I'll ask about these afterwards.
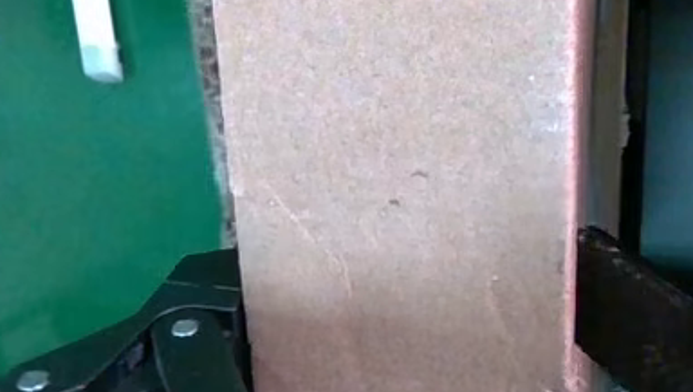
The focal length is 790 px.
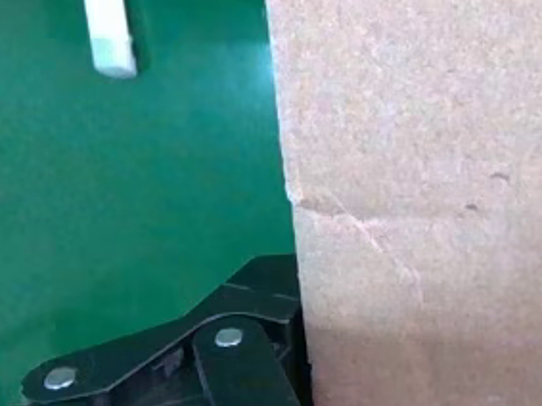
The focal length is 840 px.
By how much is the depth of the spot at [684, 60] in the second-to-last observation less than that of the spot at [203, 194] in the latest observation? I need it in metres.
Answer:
0.99 m.
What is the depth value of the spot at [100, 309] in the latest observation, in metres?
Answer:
Roughly 1.61 m.
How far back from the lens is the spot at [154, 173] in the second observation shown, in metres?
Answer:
Roughly 1.40 m.
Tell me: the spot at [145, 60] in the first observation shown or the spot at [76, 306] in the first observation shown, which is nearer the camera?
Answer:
The spot at [145, 60] in the first observation shown.
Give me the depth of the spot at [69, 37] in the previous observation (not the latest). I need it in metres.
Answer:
Roughly 1.29 m.
